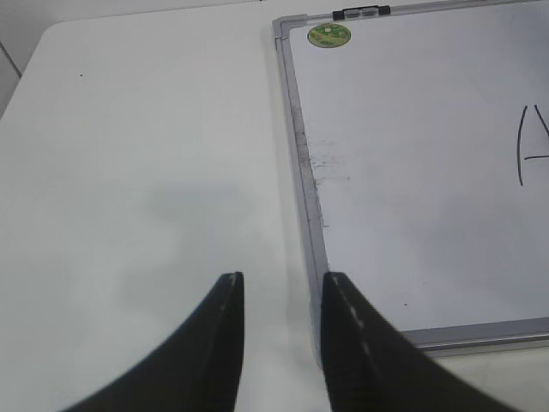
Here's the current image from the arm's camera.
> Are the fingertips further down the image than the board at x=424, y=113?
yes
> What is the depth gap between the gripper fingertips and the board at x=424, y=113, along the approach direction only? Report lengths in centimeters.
34 cm
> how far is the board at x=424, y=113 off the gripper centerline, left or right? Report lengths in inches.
right: 6 in
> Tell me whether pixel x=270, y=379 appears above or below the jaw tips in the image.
below
